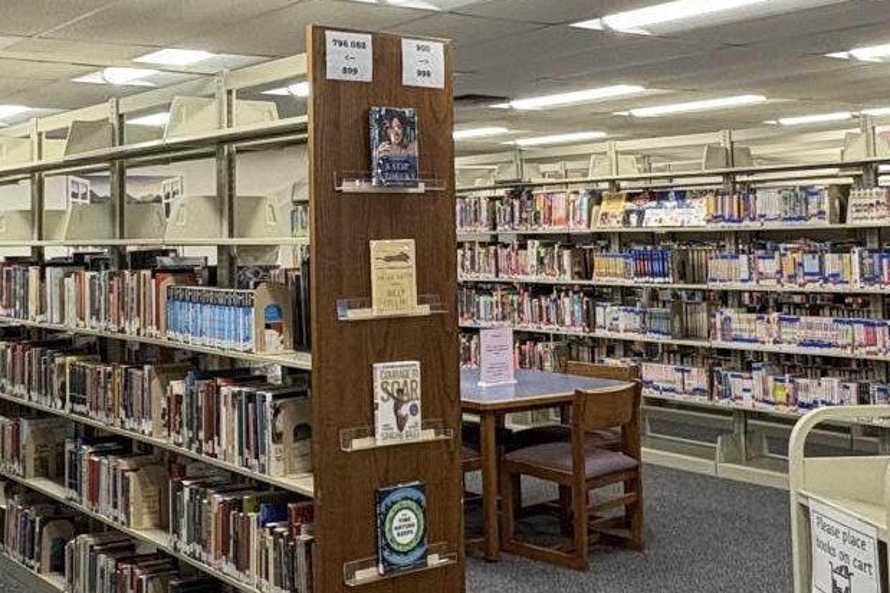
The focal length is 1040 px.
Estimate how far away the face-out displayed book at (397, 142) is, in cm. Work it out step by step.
Opposite edges: (392, 106), (395, 188)
Physical span ≈ 23.7 cm
Span in the image = sqrt((395 - 392)^2 + (188 - 106)^2) = 82 px
Distance = focal length * physical span / span in the image = 1040 * 23.7 / 82 = 300.6 cm
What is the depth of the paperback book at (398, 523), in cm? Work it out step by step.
Opposite edges: (400, 483), (404, 572)
Physical span ≈ 26.7 cm
Span in the image = sqrt((404 - 400)^2 + (572 - 483)^2) = 89 px
Distance = focal length * physical span / span in the image = 1040 * 26.7 / 89 = 312.0 cm
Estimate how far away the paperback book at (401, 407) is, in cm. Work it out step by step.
Opposite edges: (395, 361), (399, 441)
Physical span ≈ 23.8 cm
Span in the image = sqrt((399 - 395)^2 + (441 - 361)^2) = 80 px
Distance = focal length * physical span / span in the image = 1040 * 23.8 / 80 = 309.4 cm
